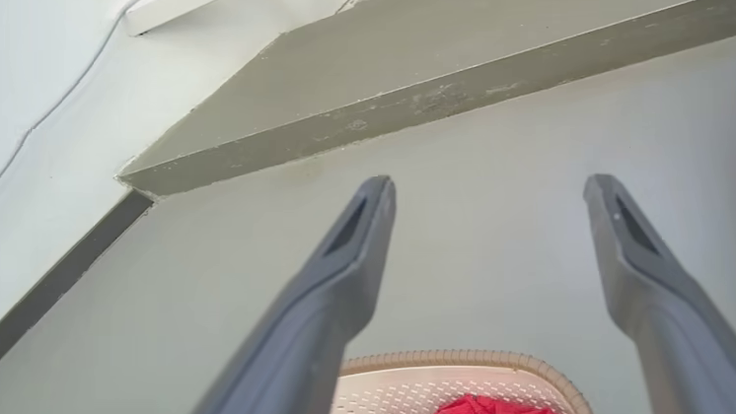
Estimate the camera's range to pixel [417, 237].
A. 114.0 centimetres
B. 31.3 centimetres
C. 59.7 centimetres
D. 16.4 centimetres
C
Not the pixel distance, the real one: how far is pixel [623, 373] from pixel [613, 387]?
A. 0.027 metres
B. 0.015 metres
B
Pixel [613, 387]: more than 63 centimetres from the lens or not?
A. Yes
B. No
B
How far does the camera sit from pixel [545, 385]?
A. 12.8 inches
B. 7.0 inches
A
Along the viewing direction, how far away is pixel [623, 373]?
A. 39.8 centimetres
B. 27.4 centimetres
A
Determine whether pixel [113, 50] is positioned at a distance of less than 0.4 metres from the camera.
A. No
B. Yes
A
